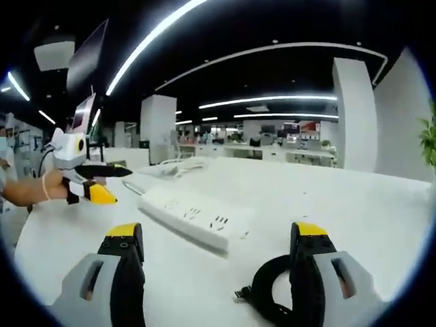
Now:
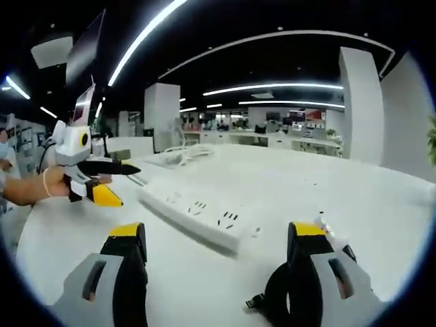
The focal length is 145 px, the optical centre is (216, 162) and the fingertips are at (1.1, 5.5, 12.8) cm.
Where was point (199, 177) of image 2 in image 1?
[194, 187]
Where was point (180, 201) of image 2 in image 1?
[176, 208]
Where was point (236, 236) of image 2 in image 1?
[226, 237]
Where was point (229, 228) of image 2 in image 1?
[220, 230]
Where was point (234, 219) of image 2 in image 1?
[225, 222]
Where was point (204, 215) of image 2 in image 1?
[198, 219]
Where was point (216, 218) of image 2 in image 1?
[208, 221]
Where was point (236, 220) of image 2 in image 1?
[227, 223]
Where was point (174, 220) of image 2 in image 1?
[169, 224]
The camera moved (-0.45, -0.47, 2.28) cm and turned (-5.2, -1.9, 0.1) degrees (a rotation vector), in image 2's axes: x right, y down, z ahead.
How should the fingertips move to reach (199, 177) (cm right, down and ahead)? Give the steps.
In image 1: (194, 187)
Lens distortion: small
Without the rotation = (194, 187) rotated by (5.2, 1.9, -0.1) degrees = (199, 174)
Parallax in y = 174 - 177 = -3 px, too small to triangulate
Depth ≈ 37.8 cm
Right of the camera = (x - centre x) × depth / focal length = (199 - 216) × 37.8 / 145 = -4.4 cm
Down from the camera = (y - centre y) × depth / focal length = (177 - 162) × 37.8 / 145 = 3.9 cm
From the fingertips = (right, down, depth) - fingertips = (-4.4, 3.9, 37.8) - (1.1, 5.5, 12.8) = (-5.5, -1.6, 25.0) cm
Is that point where the fingertips would close? no
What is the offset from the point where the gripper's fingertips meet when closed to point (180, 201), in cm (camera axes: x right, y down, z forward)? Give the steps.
In image 1: (176, 208)
Lens distortion: small
Without the rotation = (176, 208) rotated by (5.2, 1.9, -0.1) degrees = (182, 194)
Parallax in y = 194 - 201 = -7 px, too small to triangulate
Depth ≈ 19.8 cm
Right of the camera ≈ -5.2 cm
Down from the camera ≈ 5.5 cm
From the fingertips = (right, down, depth) - fingertips = (-5.2, 5.5, 19.8) - (1.1, 5.5, 12.8) = (-6.3, 0.0, 7.0) cm
Is that point where the fingertips would close? no
